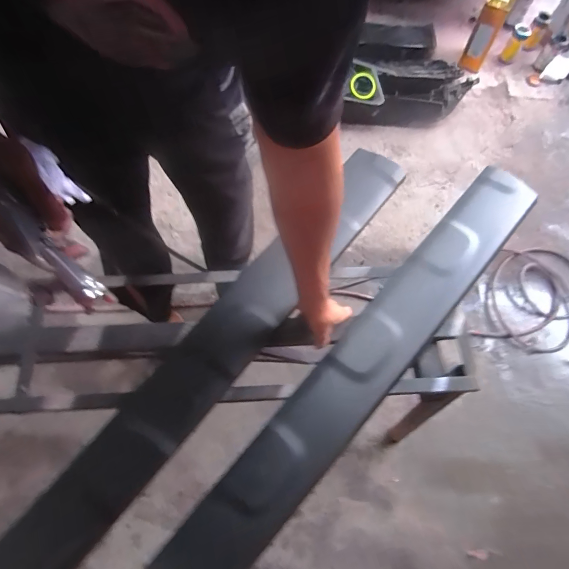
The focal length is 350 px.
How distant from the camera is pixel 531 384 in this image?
109.8cm

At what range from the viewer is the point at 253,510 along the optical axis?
516 millimetres

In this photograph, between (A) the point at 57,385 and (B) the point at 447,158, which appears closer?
(A) the point at 57,385

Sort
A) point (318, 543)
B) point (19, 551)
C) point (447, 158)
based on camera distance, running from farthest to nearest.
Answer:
point (447, 158), point (318, 543), point (19, 551)

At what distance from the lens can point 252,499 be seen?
52.5cm

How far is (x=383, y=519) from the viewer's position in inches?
35.60

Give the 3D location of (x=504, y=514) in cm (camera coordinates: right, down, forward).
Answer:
(64.7, 68.0, 94.5)

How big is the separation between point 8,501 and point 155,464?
30.19 inches

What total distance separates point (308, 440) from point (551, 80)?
1911mm

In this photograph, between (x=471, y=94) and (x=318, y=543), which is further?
(x=471, y=94)

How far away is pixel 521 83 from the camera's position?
5.261ft

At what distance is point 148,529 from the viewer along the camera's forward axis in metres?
0.903

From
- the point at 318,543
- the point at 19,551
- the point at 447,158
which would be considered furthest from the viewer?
the point at 447,158

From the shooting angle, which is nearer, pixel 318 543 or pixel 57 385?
pixel 318 543

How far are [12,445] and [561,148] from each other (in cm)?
225.1

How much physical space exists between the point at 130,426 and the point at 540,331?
1.310 m

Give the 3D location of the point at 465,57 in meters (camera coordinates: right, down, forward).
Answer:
(0.776, -0.958, 1.549)

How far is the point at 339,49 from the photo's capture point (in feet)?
0.851

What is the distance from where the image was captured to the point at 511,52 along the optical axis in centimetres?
162.2

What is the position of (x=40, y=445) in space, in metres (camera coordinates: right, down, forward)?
(-0.746, 0.500, 1.041)

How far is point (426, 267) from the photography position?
700 millimetres

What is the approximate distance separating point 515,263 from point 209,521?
1313 mm

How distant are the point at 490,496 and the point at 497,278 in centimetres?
72.6
